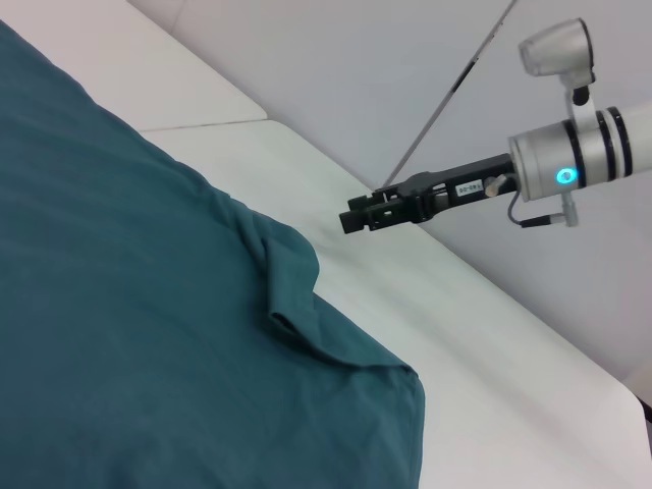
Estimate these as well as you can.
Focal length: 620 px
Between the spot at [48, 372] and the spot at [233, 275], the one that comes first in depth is the spot at [48, 372].
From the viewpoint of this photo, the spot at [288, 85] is eight hundred forty-four millimetres away.
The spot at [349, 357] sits four hundred sixty-nine millimetres from the camera.
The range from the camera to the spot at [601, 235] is seven hundred thirty-two millimetres.
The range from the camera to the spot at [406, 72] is seven hundred seventy-three millimetres.
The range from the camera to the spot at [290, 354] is four hundred thirty-six millimetres.
